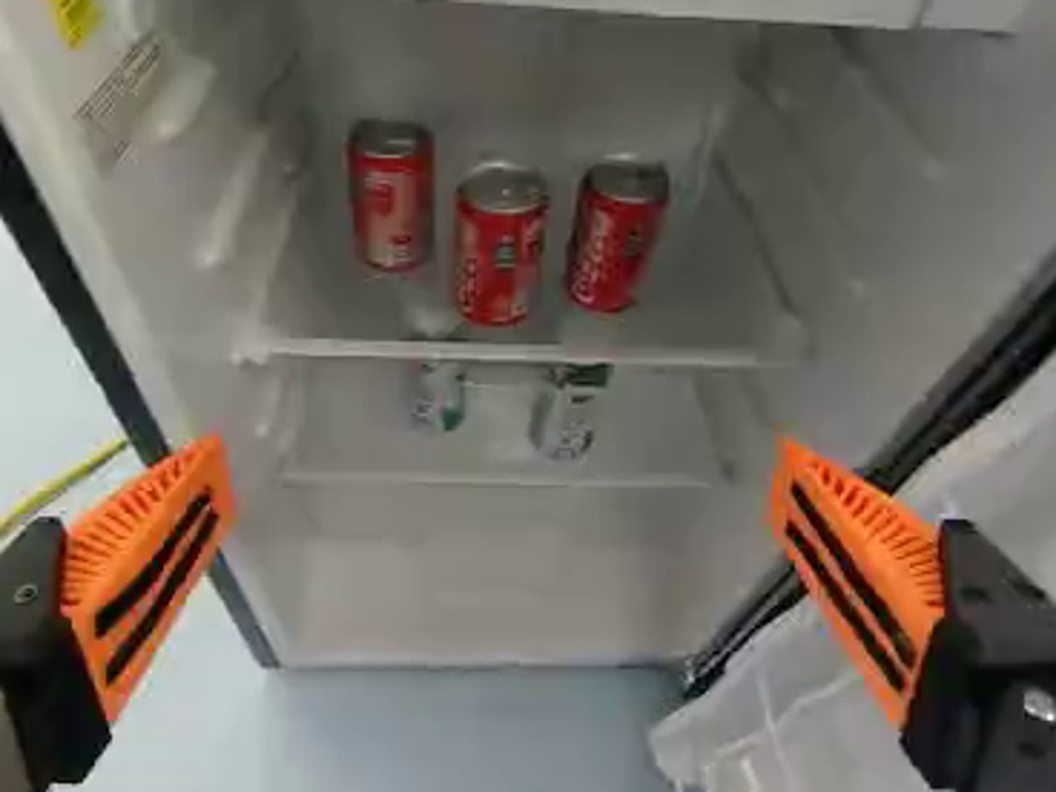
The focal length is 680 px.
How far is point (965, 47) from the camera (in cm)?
34.3
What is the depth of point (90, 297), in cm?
30.6
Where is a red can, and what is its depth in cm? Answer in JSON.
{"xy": [624, 199], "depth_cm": 42.9}
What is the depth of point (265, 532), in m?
0.545
